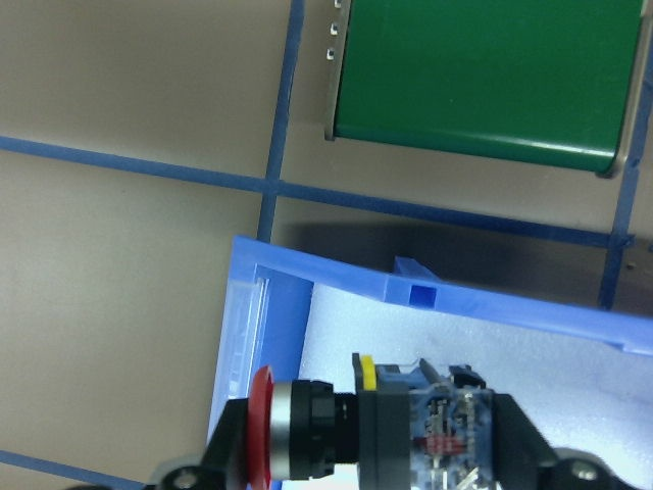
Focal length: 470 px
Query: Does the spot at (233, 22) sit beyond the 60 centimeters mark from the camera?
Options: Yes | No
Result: No
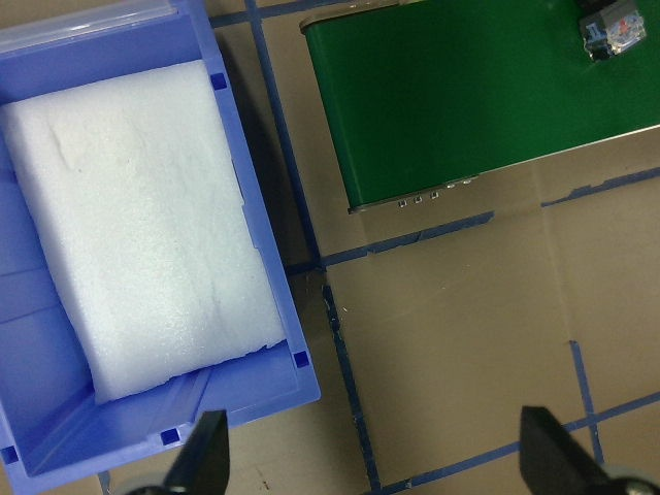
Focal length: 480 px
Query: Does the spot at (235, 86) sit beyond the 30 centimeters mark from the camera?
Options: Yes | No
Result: Yes
